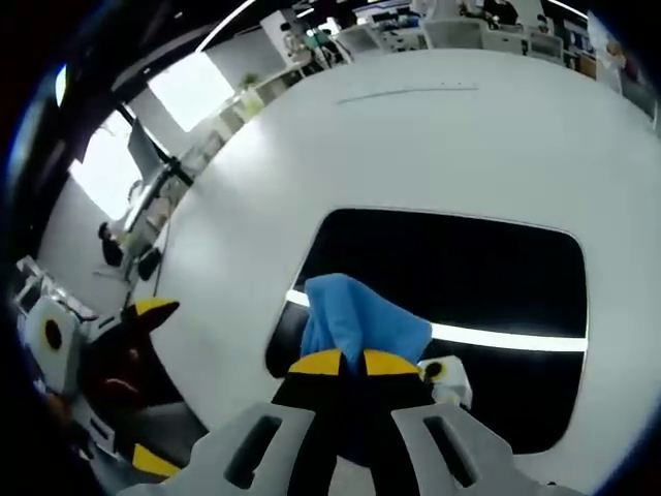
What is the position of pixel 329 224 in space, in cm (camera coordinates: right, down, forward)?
(-1.2, -2.6, 20.0)

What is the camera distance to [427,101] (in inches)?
10.73

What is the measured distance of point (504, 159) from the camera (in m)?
0.165

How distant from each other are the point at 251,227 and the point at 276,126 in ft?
1.143

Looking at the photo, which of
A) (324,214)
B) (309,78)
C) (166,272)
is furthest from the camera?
(309,78)

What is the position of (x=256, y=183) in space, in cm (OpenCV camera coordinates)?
(-13.9, -11.2, 32.0)

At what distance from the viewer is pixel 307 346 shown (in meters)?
0.133

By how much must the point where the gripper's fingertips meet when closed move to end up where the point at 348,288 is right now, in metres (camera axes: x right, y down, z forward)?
(-0.008, -0.033, 0.006)

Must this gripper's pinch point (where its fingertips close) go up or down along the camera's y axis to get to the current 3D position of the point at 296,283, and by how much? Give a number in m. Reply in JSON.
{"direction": "up", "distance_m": 0.030}

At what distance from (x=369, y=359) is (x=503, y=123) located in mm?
312

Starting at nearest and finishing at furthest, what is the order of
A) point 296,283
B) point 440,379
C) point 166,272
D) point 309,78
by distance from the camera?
point 440,379 < point 296,283 < point 166,272 < point 309,78

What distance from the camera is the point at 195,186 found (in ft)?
1.670

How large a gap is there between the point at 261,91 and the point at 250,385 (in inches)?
159.47

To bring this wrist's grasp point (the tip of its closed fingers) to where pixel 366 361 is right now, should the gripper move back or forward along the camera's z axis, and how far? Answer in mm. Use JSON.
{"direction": "back", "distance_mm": 35}

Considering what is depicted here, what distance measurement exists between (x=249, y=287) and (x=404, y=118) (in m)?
0.300

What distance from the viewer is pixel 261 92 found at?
9.040ft

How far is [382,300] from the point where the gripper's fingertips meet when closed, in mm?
30

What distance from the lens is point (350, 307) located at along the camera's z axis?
0.408 feet

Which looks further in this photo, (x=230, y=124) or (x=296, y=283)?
(x=230, y=124)

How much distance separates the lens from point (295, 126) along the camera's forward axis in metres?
0.398

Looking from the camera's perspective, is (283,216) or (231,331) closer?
(231,331)

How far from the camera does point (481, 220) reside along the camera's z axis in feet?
0.467

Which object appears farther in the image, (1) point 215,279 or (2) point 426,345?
(1) point 215,279

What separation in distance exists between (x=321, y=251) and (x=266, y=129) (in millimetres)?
471

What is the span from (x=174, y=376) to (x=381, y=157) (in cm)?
38.5

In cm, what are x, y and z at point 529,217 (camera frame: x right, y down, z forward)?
(15.3, -2.9, 12.9)

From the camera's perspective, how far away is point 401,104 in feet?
0.956
